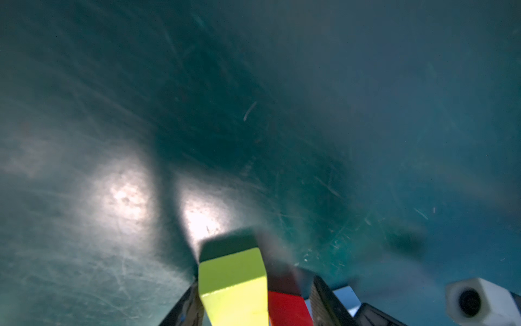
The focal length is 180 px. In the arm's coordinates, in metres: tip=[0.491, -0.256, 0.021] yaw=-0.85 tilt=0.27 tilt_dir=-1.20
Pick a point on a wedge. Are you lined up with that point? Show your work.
Wedge: pixel (286, 307)
Spot straight below the gripper: (258, 272)
Error right in the picture ≈ 0.017 m
Error up in the picture ≈ -0.039 m
Picture right, in the arm's axes = (cos(yaw), sin(yaw)) = (cos(-0.85), sin(-0.85)) = (0.660, -0.751)
Picture up, in the arm's axes = (-sin(yaw), cos(yaw)) = (0.751, 0.660)
Move = error right × picture right + error up × picture up = 0.017 × (0.660, -0.751) + (-0.039) × (0.751, 0.660) = (-0.018, -0.039) m
Goal = tip + move = (0.491, -0.256) + (-0.018, -0.039) = (0.473, -0.295) m
Length of the move = √((-0.018)² + (-0.039)²) = 0.043 m
Lined up (within 0.02 m)? 0.043 ≥ 0.02, so no
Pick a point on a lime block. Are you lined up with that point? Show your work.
Lime block: pixel (233, 282)
Spot straight below the gripper: (258, 272)
Error right in the picture ≈ -0.013 m
Error up in the picture ≈ 0.013 m (as if seen from straight overhead; perspective puts the point's pixel below the landing spot)
Picture right, in the arm's axes = (cos(yaw), sin(yaw)) = (cos(-0.85), sin(-0.85)) = (0.660, -0.751)
Picture up, in the arm's axes = (-sin(yaw), cos(yaw)) = (0.751, 0.660)
Move = error right × picture right + error up × picture up = -0.013 × (0.660, -0.751) + 0.013 × (0.751, 0.660) = (0.001, 0.018) m
Goal = tip + move = (0.491, -0.256) + (0.001, 0.018) = (0.492, -0.238) m
Length of the move = √(0.001² + 0.018²) = 0.018 m
Lined up (within 0.02 m)? 0.018 < 0.02, so yes
